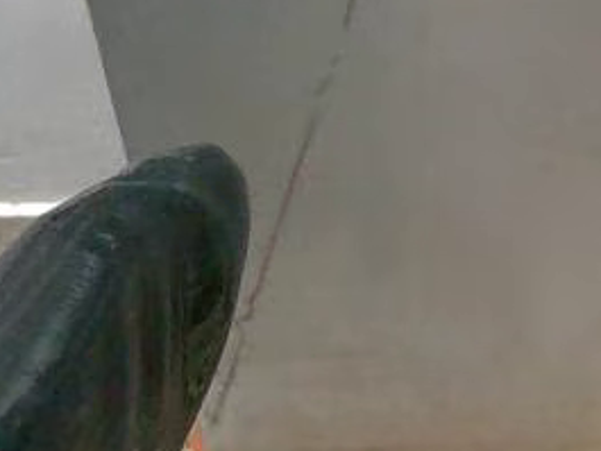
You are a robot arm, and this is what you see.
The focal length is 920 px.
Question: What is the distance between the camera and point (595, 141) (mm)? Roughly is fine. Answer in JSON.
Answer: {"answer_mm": 404}

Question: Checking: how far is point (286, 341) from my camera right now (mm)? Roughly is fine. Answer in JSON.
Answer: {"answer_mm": 515}

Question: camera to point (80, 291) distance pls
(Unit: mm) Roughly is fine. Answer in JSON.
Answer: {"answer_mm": 71}

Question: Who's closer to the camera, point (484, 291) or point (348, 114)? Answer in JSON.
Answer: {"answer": "point (348, 114)"}

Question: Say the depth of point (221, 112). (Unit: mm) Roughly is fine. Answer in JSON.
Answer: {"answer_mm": 408}

